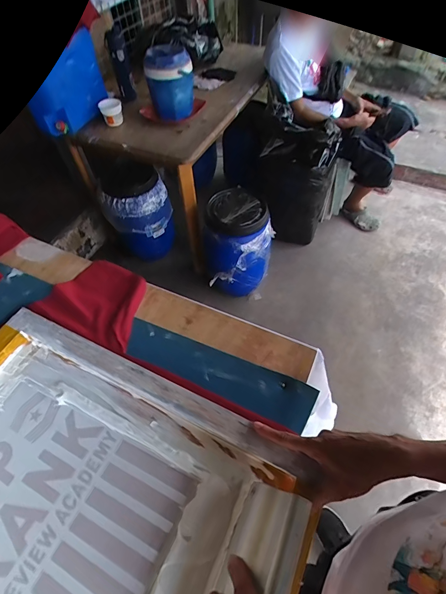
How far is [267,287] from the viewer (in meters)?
1.769

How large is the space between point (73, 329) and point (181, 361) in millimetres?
224

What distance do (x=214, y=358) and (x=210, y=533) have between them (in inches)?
9.97

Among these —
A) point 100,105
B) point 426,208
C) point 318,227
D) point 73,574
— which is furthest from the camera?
point 426,208

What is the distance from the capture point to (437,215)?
7.607 feet

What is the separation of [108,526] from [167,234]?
1.538 meters

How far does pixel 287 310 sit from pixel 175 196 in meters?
0.871

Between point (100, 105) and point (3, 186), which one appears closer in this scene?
point (100, 105)

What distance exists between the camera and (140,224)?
1613 millimetres

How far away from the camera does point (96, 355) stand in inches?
21.90

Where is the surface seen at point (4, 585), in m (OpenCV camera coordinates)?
(-0.283, 0.374, 0.411)

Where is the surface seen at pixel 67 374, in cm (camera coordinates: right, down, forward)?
(-28.0, 13.9, 57.1)

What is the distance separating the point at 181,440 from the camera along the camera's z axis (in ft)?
1.633

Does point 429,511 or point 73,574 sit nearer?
point 429,511

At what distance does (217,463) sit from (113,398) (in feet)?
0.674

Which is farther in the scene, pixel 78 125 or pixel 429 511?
pixel 78 125

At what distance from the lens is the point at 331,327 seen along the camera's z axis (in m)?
1.697

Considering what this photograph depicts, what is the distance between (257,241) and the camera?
1410 millimetres

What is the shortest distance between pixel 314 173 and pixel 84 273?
1283 mm

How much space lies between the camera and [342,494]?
1.288ft

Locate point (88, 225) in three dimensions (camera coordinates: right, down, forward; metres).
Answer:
(-0.795, -0.423, 1.876)

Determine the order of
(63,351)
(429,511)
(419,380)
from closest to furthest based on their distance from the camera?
(429,511), (63,351), (419,380)

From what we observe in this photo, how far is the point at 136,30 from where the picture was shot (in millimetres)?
1751
